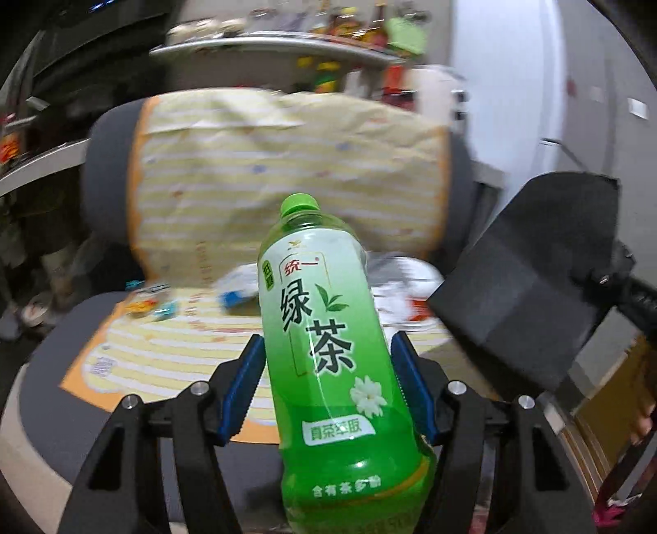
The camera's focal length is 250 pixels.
[request] How far apart are point <386, 100> and the snack wrapper at <150, 304> in real space, point to point? [centimetres] Return JSON.
[reply] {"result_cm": 72.1}
[request] How far apart are the yellow striped cover at <288, 173> and the green tea bottle at <329, 341> in real space, point to point? [centimetres] Return JSON.
[reply] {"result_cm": 32.5}
[request] How far apart are point <135, 283> and point <396, 255> in real space, point to point? [centimetres] Return JSON.
[reply] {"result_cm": 48.8}
